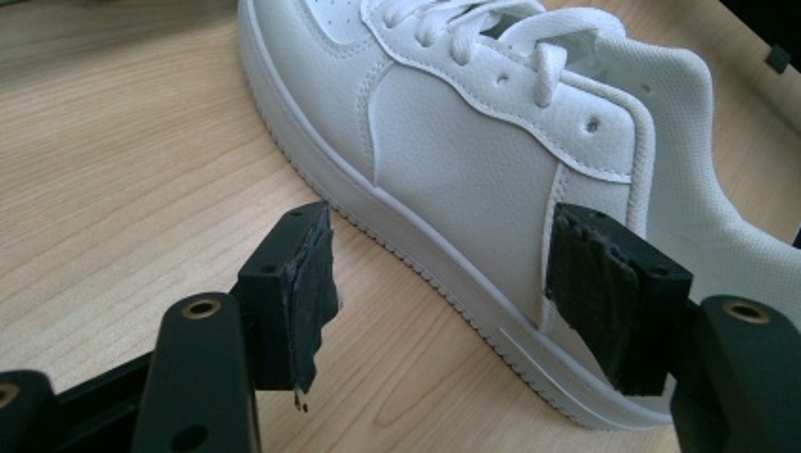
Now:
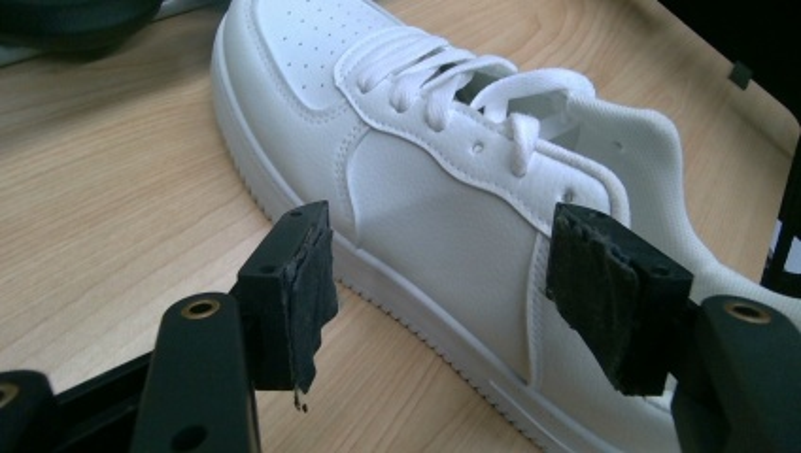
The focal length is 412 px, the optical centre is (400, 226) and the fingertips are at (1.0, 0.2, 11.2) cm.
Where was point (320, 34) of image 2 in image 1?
out of view
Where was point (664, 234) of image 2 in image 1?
[687, 183]
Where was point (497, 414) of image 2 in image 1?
[506, 365]
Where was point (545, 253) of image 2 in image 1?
[564, 187]
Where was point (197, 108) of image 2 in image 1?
[223, 51]
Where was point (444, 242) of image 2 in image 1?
[463, 178]
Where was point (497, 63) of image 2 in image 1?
[526, 3]
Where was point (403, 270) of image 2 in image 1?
[419, 210]
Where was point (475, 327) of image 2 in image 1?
[488, 268]
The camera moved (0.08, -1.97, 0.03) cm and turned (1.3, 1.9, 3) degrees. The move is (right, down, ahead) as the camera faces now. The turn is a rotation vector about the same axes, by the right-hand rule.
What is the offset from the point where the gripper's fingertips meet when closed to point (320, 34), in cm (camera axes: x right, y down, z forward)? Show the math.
Match in image 1: out of view, so can't triangulate
Depth: about 16.7 cm
Right of the camera = (x - centre x) * depth / focal length = (320 - 400) * 16.7 / 412 = -3.2 cm
Down from the camera = (y - centre y) * depth / focal length = (34 - 226) * 16.7 / 412 = -7.8 cm
Offset = (right, down, depth) - fingertips = (-3.2, -7.8, 16.7) - (1.0, 0.2, 11.2) = (-4.2, -8.0, 5.5) cm
Would closing now pinch that exact spot? no
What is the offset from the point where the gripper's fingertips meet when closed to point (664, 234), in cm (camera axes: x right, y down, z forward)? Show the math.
Match in image 1: (687, 183)
Lens distortion: small
Without the rotation = (687, 183) rotated by (-1.3, -1.9, -3) degrees = (664, 179)
Parallax in y = 179 - 234 = -55 px
Pixels from centre = 179 - 226 = -47 px
Depth = (focal length * move down - pixels from centre * move ahead) / parallax = (412 * (-1.97) - (-47) * 0.03) / (-55) = (-811.64 - (-1.41)) / (-55) = -810.23 / (-55) = 14.7 cm
Right of the camera = (x - centre x) * depth / focal length = (664 - 400) * 14.7 / 412 = 9.4 cm
Down from the camera = (y - centre y) * depth / focal length = (234 - 226) * 14.7 / 412 = 0.3 cm
Offset = (right, down, depth) - fingertips = (9.4, 0.3, 14.7) - (1.0, 0.2, 11.2) = (8.4, 0.1, 3.5) cm
Would closing now pinch that exact spot? no
